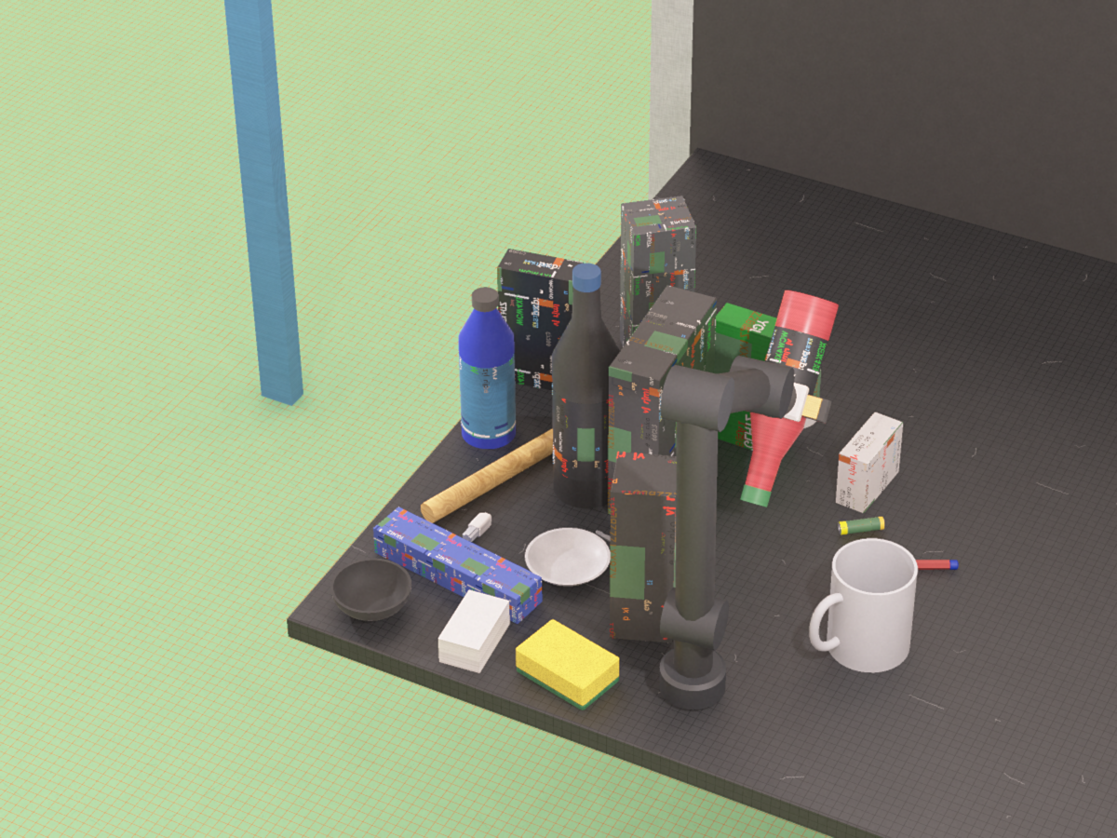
- deeper of the point at (887, 532) and the point at (246, 705): The point at (246, 705).
- the box at (868, 462) to the bowl at (568, 556) straight line: 35 cm.
- true distance the point at (1116, 233) to the bottle at (487, 374): 86 cm.
- depth to the bottle at (487, 374): 314 cm.
- depth of the box at (868, 462): 307 cm.
- the bowl at (568, 556) z distance from camera: 306 cm.
- the point at (800, 429) ↔ the point at (508, 393) distance: 36 cm.
- range to the point at (800, 429): 300 cm.
